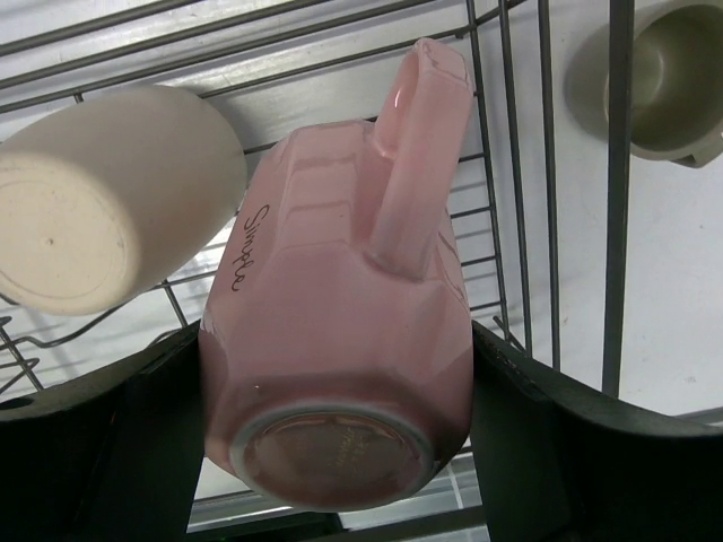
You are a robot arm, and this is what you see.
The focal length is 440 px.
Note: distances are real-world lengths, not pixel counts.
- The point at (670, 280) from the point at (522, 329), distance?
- approximately 10.1 cm
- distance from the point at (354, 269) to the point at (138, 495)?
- approximately 6.5 cm
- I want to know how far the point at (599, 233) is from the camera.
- approximately 27.4 cm
